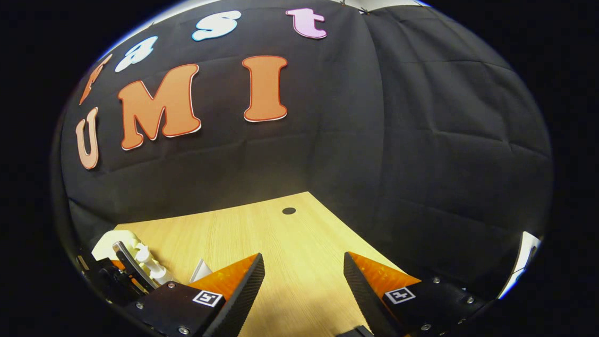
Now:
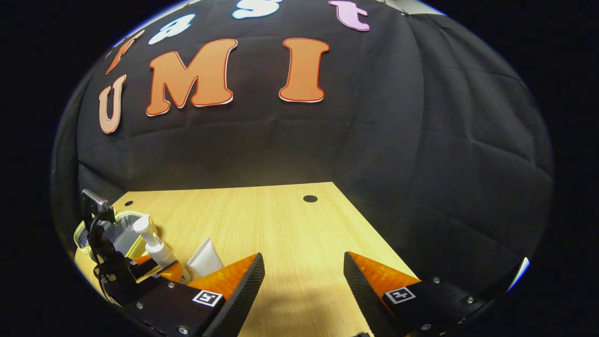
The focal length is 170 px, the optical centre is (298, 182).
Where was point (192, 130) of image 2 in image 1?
[168, 159]
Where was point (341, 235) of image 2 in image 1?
[323, 242]
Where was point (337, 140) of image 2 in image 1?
[305, 151]
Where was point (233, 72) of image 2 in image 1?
[198, 99]
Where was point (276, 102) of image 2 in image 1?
[242, 124]
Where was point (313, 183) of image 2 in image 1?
[289, 196]
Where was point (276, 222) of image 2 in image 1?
[261, 238]
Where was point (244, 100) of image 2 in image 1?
[212, 126]
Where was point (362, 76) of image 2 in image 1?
[322, 86]
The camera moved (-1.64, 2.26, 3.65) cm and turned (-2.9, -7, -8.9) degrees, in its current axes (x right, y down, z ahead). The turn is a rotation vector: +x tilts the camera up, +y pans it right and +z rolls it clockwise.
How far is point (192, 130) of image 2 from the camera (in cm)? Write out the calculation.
Match in image 1: (168, 159)
Lens distortion: too large to triangulate
Depth by eye ≈ 49.8 cm
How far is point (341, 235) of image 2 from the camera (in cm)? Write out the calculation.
Match in image 1: (323, 242)
Lens distortion: too large to triangulate
Depth by eye ≈ 41.2 cm
